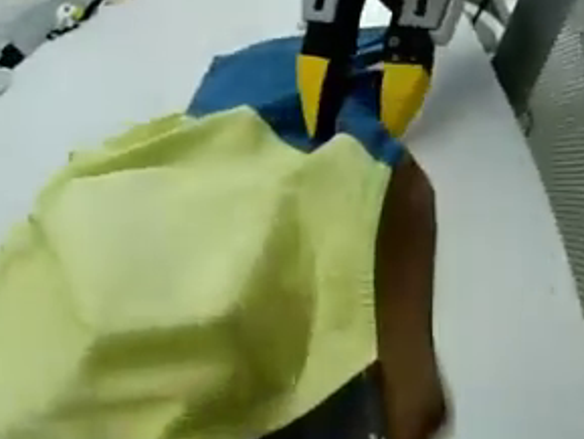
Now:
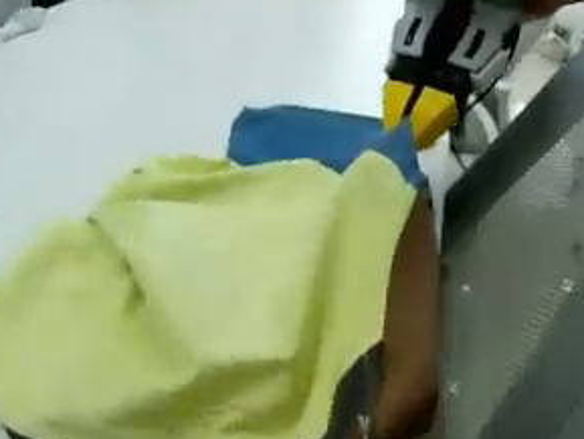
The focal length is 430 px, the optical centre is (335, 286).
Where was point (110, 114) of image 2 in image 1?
[99, 121]
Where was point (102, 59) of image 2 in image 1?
[76, 83]
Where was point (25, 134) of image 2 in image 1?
[18, 177]
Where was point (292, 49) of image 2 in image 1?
[267, 0]
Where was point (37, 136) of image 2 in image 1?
[31, 173]
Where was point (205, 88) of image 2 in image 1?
[191, 61]
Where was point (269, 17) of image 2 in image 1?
out of view
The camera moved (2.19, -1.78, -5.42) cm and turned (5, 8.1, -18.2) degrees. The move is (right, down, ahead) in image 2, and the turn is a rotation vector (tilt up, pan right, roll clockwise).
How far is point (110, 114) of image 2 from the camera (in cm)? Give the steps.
Same point in image 1: (99, 121)
Lens distortion: too large to triangulate
Depth by eye ~ 38.8 cm
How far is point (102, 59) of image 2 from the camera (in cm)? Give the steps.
Same point in image 1: (76, 83)
Lens distortion: too large to triangulate
Depth by eye ~ 51.4 cm
